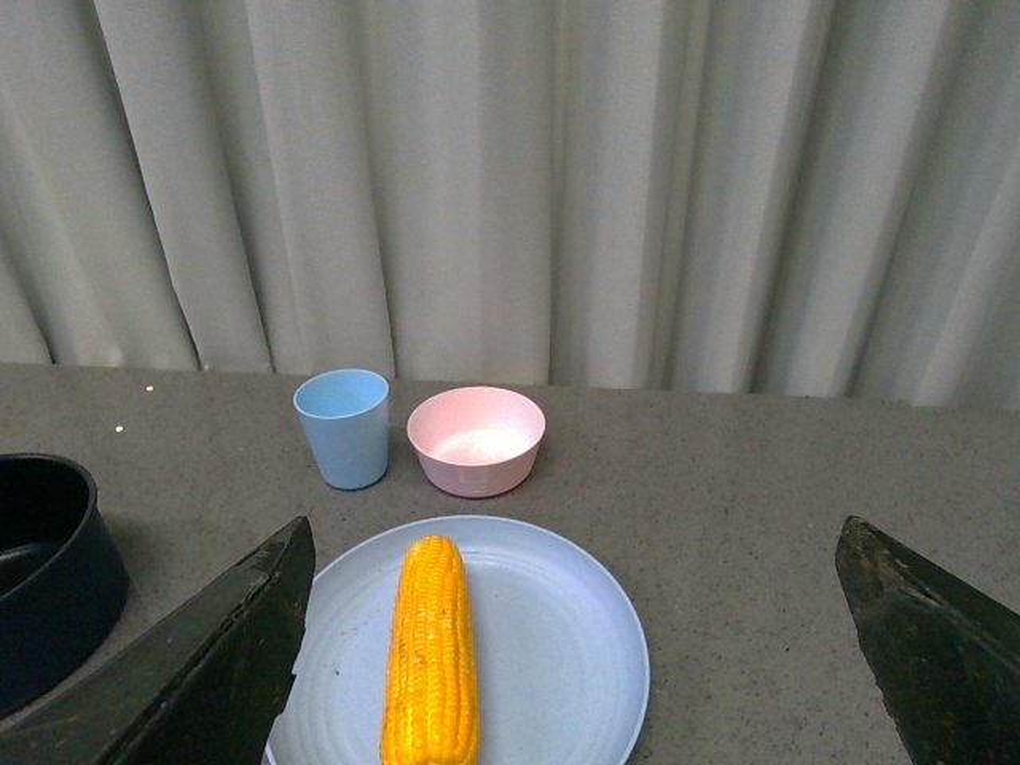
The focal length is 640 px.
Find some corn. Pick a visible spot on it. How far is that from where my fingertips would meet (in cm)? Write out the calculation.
Where the fingertips would meet: pixel (560, 532), depth: about 10.0 cm
Corn: pixel (431, 710), depth: about 31.7 cm
Ahead = object depth - fingertip depth = 31.7 - 10.0 = 21.7 cm
Right of the fingertips: about -4.8 cm
Down from the fingertips: about 13.8 cm
Distance = sqrt(ahead^2 + right^2 + down^2) = sqrt(21.7^2 + (-4.8)^2 + 13.8^2) = 26.2 cm
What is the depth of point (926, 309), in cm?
62.7
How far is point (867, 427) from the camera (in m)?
0.62
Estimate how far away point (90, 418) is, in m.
0.64
